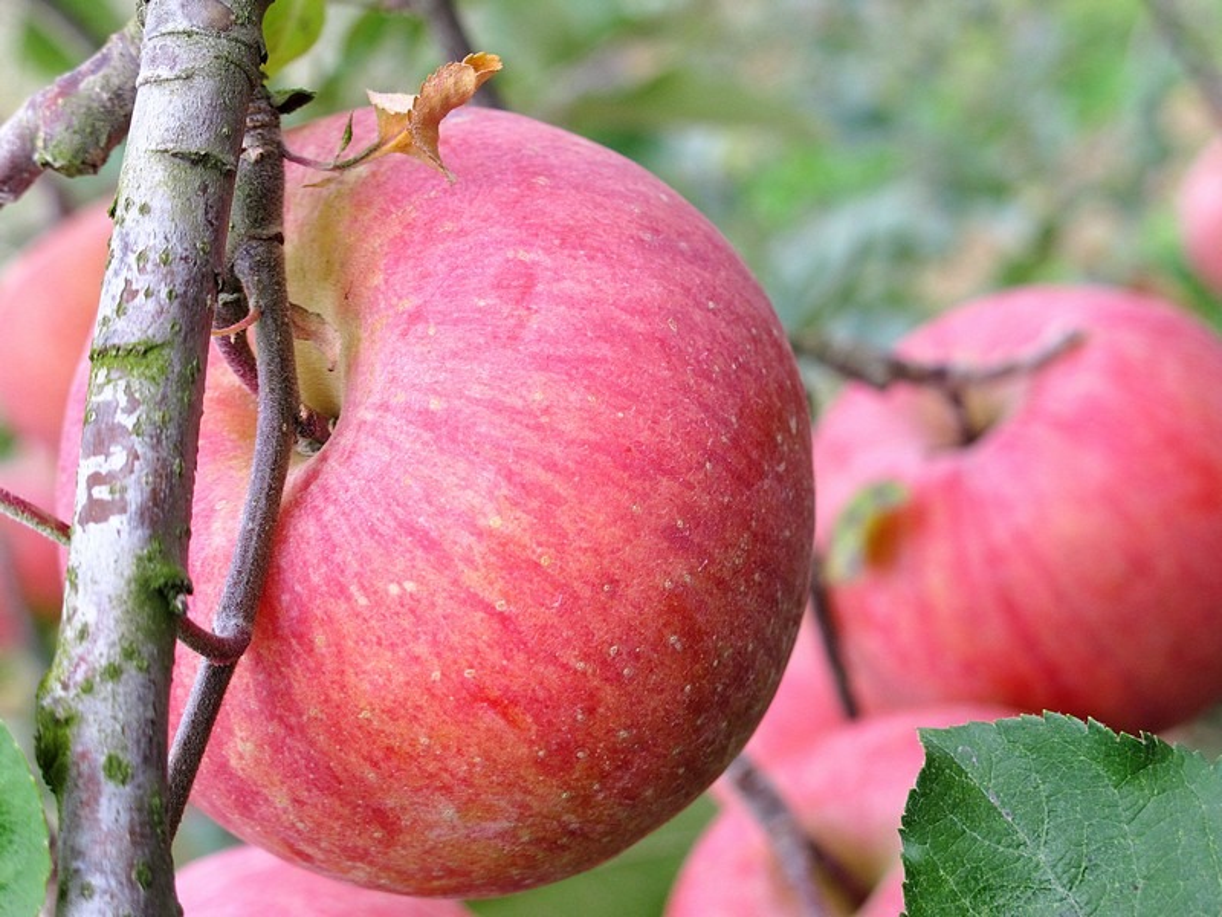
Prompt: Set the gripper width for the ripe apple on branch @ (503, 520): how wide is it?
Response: 82 millimetres

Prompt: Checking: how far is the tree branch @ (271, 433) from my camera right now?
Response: 217 millimetres

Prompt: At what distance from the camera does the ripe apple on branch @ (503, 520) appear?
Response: 210 millimetres

